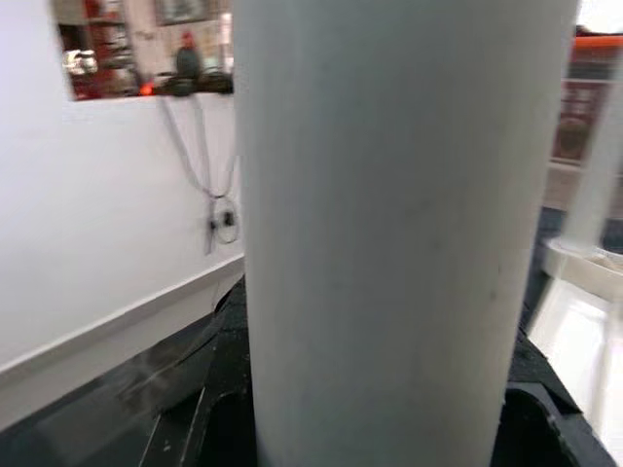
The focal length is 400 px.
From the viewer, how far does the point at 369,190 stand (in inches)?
1.86

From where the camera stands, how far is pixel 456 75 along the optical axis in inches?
1.79

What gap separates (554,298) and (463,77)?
382mm

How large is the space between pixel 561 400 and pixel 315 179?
5.4 centimetres

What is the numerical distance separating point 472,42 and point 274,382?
0.167ft

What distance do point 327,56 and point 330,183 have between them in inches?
0.57

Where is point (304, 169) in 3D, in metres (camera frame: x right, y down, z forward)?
(-0.001, -0.007, 0.049)

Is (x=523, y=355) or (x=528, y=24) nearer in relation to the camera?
(x=528, y=24)

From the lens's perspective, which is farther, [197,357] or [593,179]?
[593,179]

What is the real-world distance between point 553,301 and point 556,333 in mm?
58

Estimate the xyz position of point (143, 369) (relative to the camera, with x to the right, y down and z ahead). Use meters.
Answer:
(-0.138, 0.116, 0.326)

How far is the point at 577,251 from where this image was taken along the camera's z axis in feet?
1.35

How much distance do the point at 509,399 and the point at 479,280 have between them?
0.03m

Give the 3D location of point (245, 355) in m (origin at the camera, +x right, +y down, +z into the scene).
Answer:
(-0.011, 0.021, 0.066)

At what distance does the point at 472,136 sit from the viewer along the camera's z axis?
0.05m

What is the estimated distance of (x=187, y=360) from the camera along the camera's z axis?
0.224 feet

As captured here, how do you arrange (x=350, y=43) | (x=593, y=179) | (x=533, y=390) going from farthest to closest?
1. (x=593, y=179)
2. (x=533, y=390)
3. (x=350, y=43)

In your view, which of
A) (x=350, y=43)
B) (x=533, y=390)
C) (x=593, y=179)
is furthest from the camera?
(x=593, y=179)

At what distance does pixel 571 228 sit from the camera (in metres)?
0.43

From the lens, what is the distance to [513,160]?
0.159 ft

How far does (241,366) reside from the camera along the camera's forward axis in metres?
0.06

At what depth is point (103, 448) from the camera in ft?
0.87

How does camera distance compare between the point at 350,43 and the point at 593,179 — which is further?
the point at 593,179
